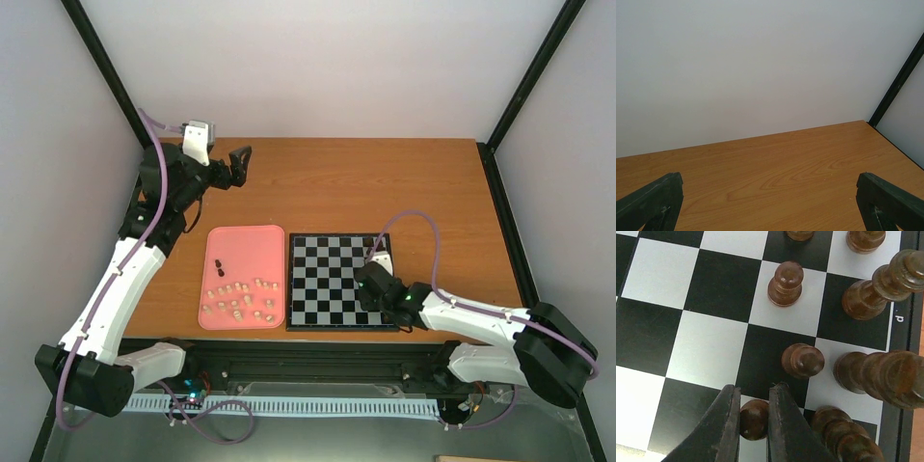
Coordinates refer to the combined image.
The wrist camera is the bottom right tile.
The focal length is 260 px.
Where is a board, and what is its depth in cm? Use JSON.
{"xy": [641, 283], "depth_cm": 12.6}
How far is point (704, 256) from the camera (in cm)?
12.8
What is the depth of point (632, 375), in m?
0.118
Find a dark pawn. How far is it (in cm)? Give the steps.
Position in the image: (753, 420)
Opposite edges: (753, 440), (755, 399)
Size in the image = sqrt((755 - 753)**2 + (440 - 399)**2) = 41 px
Actual size ~ 1.5 cm
Depth = focal length * actual size / size in the image = 260 * 1.5 / 41 = 9.5 cm
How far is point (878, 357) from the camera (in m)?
0.079
